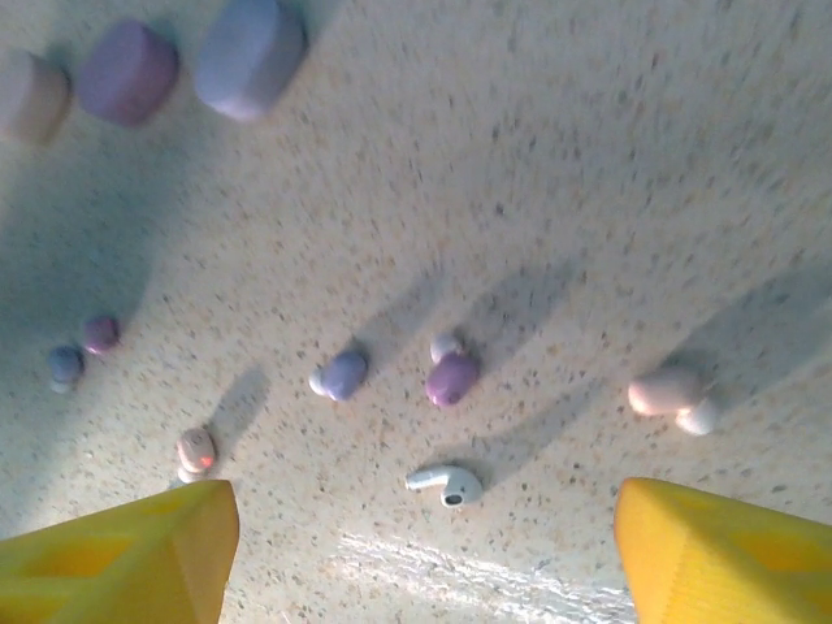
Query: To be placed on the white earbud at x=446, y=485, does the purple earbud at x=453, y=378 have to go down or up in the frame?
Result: Down.
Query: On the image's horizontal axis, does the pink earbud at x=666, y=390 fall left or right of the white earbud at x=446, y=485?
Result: Right.
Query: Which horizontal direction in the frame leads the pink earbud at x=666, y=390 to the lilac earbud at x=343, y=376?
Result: Left.
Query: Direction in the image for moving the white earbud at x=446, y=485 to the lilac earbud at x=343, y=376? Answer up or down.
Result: Up.
